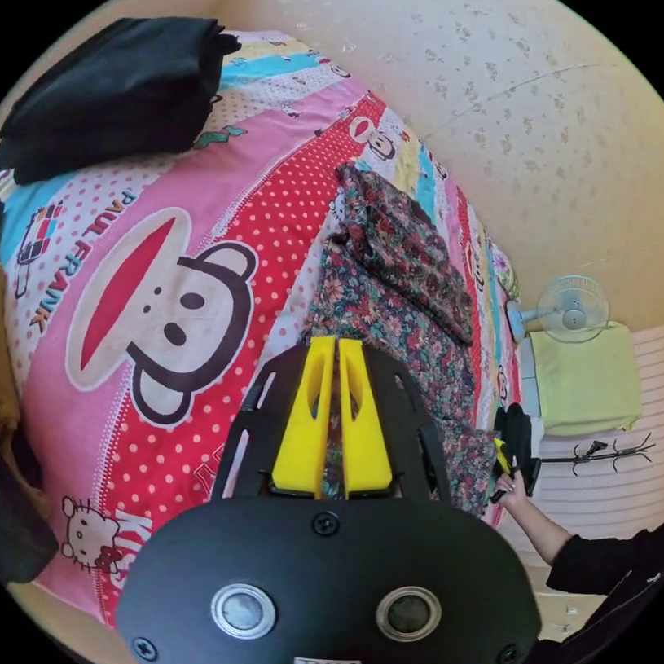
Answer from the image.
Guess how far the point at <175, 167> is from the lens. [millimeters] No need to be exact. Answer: 208 mm
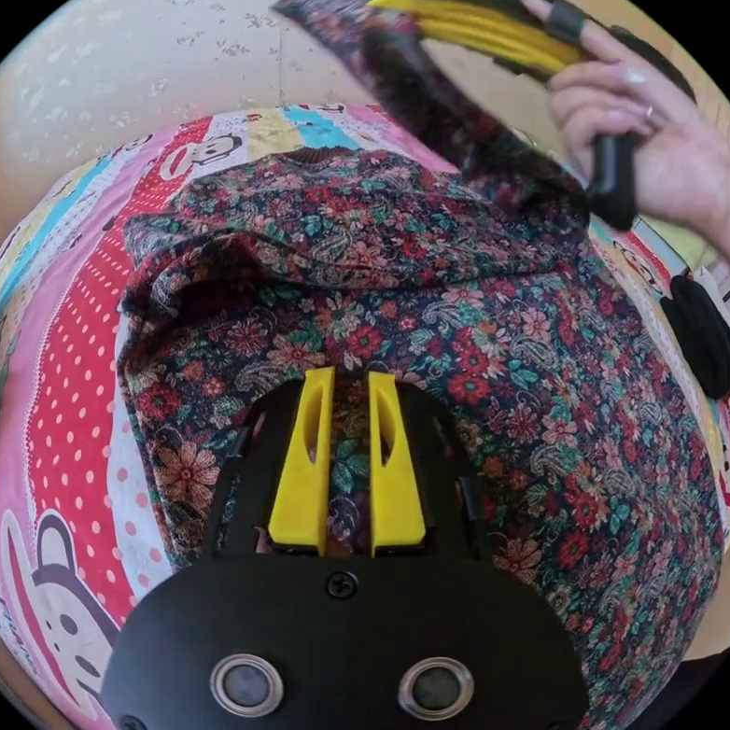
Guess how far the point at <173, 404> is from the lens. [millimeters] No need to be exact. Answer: 124 mm
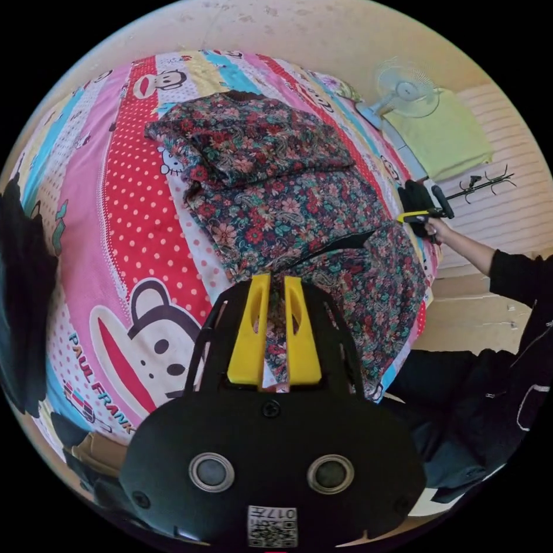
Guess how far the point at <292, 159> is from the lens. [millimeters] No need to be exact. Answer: 279 mm
